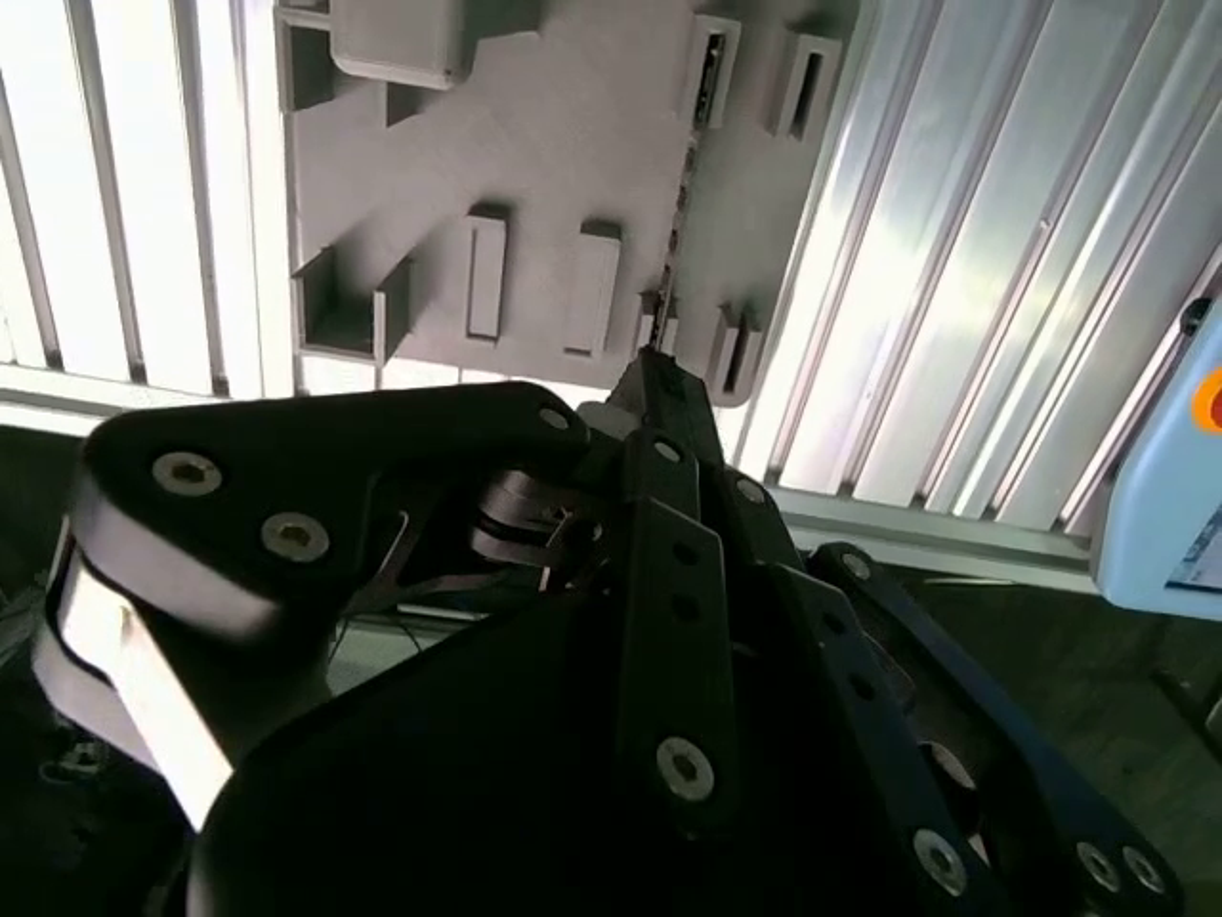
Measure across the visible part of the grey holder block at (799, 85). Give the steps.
Real span ~ 2.0 cm
Edge pixels: (778, 81), (832, 93)
Span in the image = sqrt((832 - 778)**2 + (93 - 81)**2) = 55 px
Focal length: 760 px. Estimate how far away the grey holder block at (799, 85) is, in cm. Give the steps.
Depth = focal length * real span / span in the image = 760 * 2.0 / 55 = 27.6 cm
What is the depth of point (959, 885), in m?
0.068
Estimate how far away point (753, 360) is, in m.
0.324
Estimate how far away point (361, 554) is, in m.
0.080
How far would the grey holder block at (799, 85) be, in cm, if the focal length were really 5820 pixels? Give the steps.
Depth = focal length * real span / span in the image = 5820 * 2.0 / 55 = 211.6 cm
